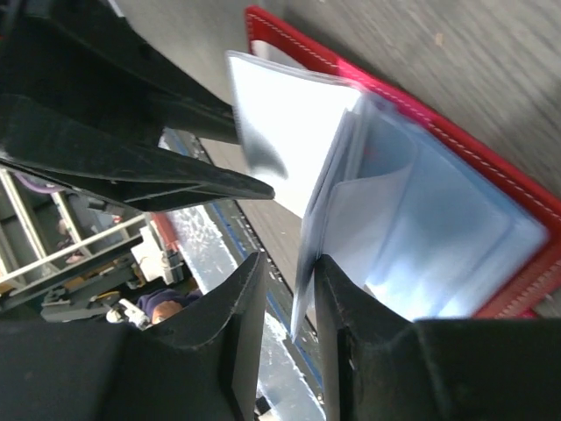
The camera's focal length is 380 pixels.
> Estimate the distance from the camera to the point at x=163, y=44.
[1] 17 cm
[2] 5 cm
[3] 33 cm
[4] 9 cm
3
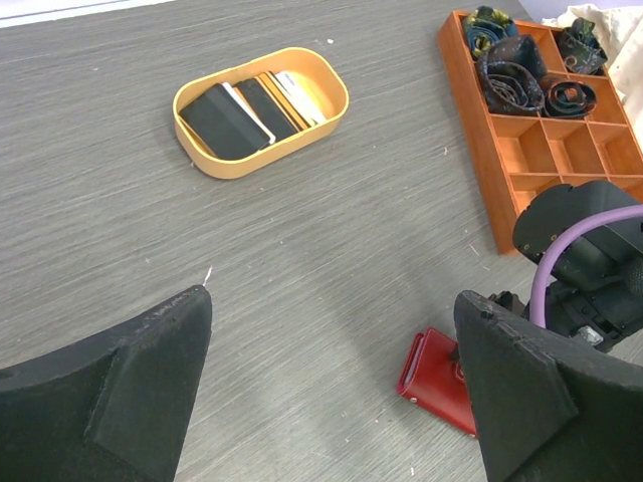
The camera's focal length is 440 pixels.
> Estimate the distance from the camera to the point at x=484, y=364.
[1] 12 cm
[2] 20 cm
1
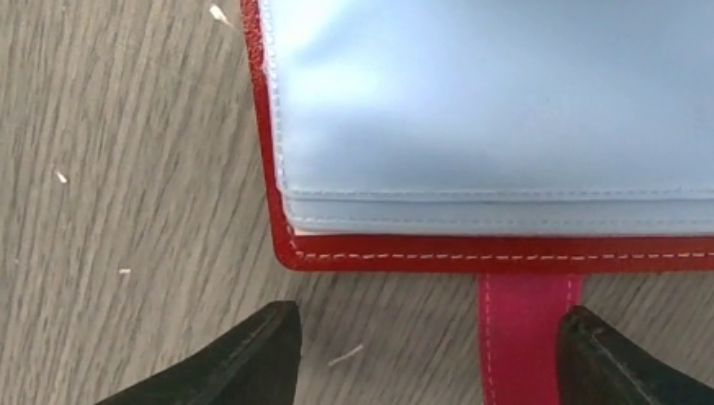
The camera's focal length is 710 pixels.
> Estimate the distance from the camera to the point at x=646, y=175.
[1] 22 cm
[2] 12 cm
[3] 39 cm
2
